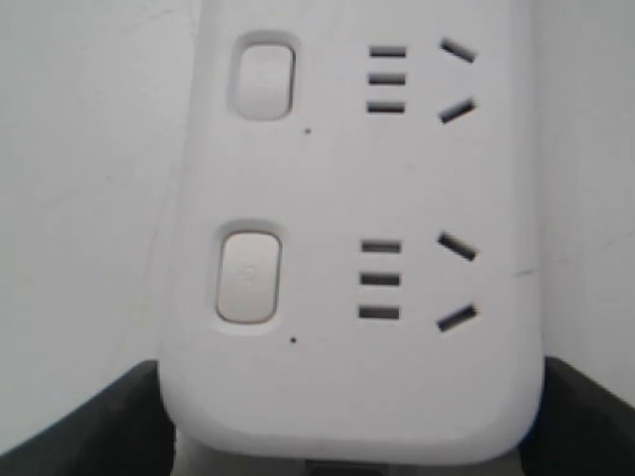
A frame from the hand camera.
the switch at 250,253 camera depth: 10.0 centimeters
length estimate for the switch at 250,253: 1.5 centimeters
